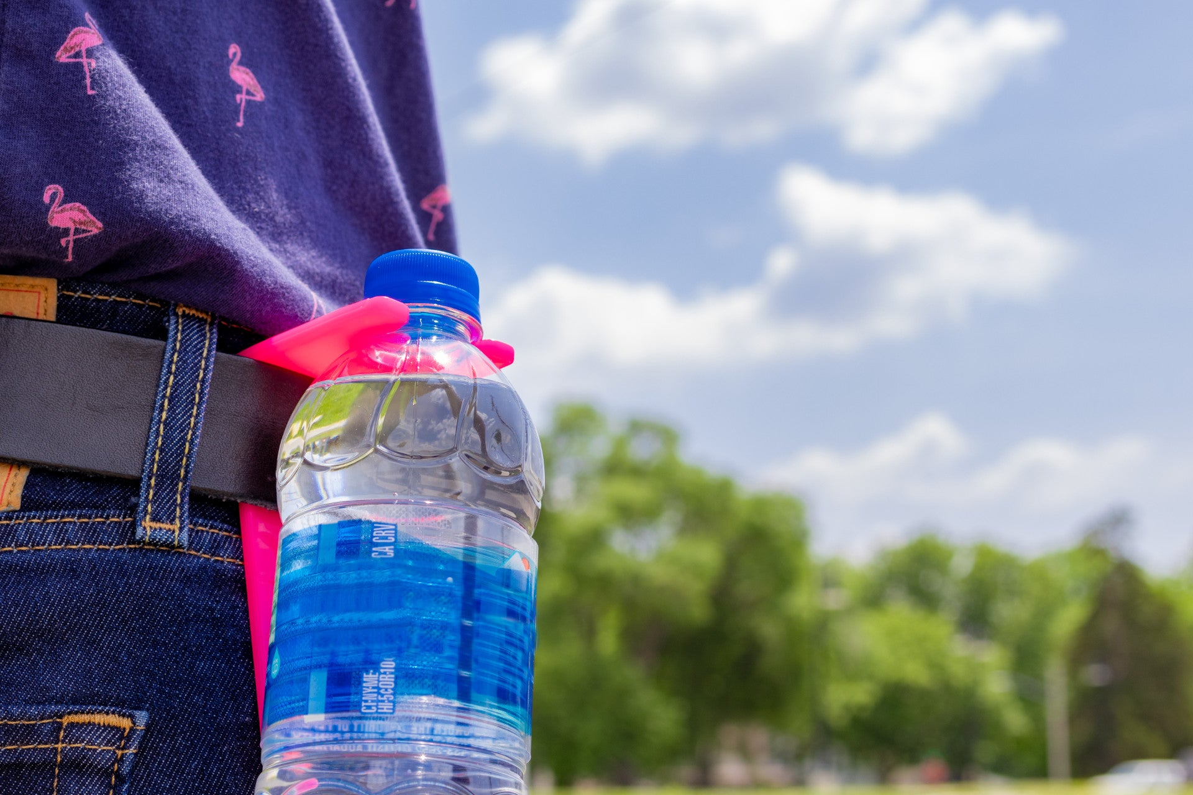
the bottle label_width	6cm
the belt loop tip-to-tip length	6cm
the blue bottle cap span	3cm
